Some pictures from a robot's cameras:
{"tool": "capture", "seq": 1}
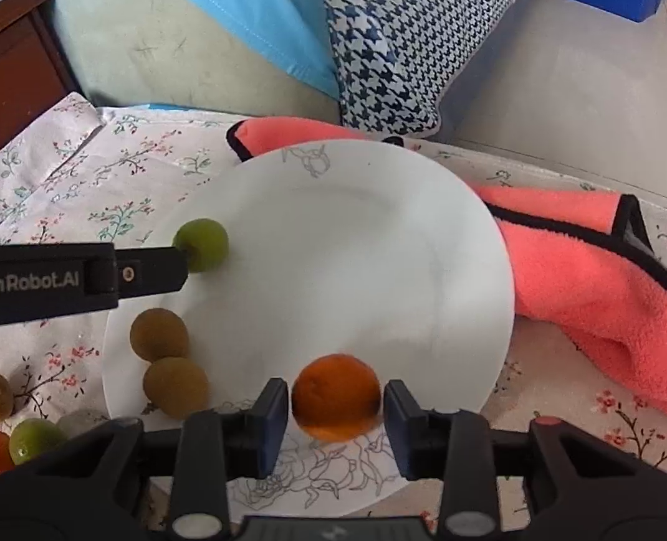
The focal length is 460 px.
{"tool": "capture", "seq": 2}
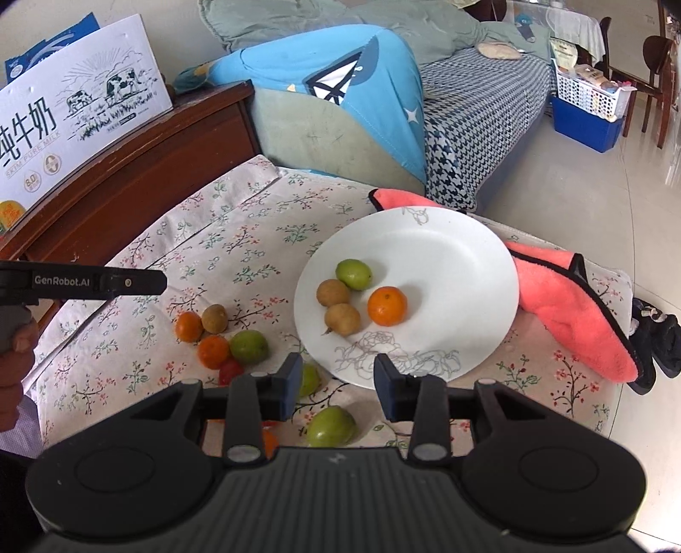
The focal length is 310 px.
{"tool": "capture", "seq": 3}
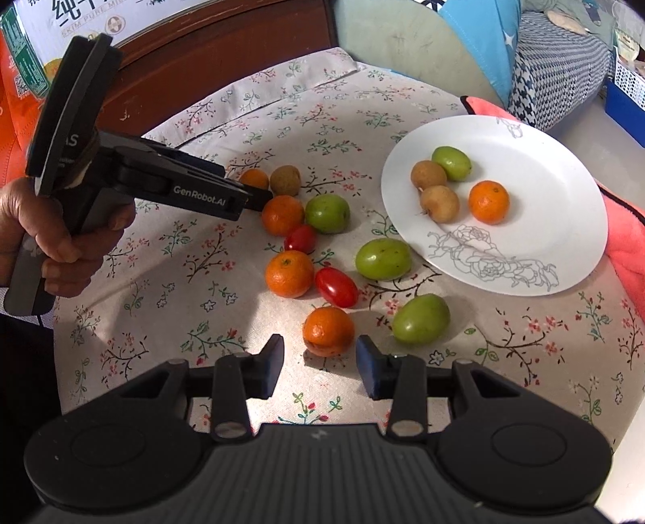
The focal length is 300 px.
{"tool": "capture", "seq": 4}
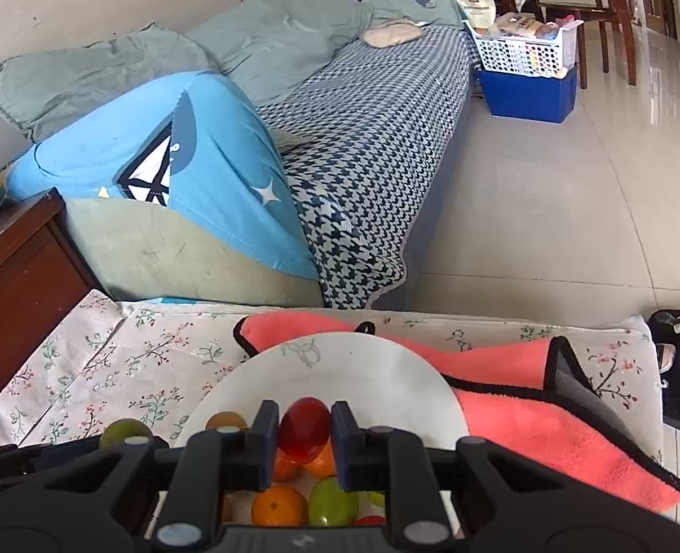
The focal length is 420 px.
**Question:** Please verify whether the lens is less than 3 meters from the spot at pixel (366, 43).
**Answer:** yep

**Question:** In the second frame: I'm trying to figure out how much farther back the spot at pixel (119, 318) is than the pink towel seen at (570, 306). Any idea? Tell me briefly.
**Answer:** Roughly 0.145 meters.

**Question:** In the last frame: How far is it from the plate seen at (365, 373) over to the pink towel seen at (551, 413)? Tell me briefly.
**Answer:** My estimate is 0.125 meters.

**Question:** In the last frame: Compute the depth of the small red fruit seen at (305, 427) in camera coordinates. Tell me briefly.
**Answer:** Around 0.130 meters.

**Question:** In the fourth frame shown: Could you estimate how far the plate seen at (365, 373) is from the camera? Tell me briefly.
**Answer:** Estimated at 0.272 meters.

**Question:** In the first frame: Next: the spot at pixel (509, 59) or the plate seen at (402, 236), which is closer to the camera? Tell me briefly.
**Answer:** The plate seen at (402, 236), it seems.

